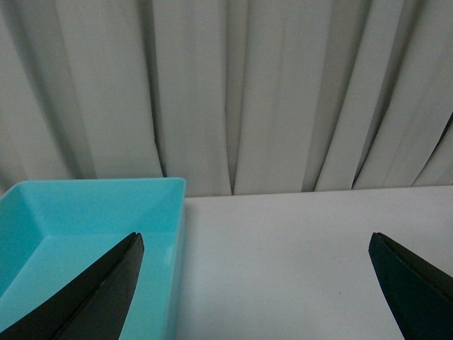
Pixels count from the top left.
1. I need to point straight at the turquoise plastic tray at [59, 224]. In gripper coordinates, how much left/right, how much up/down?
272 millimetres to the left and 221 millimetres down
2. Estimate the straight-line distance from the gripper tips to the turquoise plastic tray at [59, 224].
about 441 millimetres
